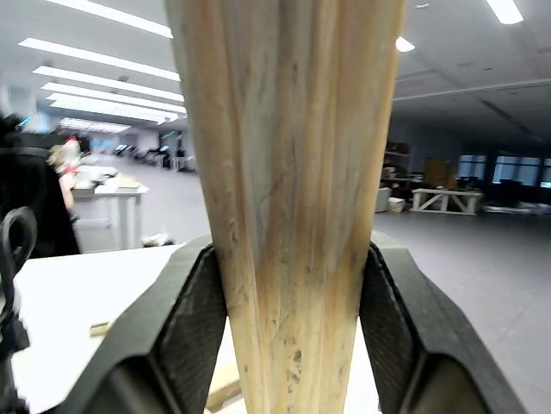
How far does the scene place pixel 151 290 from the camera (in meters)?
0.063

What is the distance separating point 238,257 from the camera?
0.074 metres

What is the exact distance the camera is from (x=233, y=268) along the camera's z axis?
0.076m

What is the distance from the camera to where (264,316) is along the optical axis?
82 millimetres

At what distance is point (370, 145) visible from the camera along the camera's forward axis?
62 mm

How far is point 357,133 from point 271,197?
0.026 m

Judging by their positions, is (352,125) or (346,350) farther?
(346,350)

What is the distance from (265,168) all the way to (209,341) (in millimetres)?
50

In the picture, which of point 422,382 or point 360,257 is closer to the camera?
point 422,382

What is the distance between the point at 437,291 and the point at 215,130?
6.4 cm

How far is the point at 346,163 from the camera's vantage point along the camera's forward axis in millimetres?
63

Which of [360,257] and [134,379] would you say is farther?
[360,257]

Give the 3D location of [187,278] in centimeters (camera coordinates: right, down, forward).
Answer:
(-2.4, 1.4, 6.5)

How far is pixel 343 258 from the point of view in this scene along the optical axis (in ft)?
0.239

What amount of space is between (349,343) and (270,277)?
3.9 cm

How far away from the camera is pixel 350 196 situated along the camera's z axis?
0.215 ft

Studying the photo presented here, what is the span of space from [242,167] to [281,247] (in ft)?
0.077

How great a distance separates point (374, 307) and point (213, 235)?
4.8cm

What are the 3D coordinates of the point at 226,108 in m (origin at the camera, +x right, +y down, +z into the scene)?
(-0.013, -0.026, 0.061)

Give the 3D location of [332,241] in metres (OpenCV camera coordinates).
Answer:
(0.013, 0.006, 0.070)

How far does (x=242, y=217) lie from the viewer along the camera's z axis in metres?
0.069
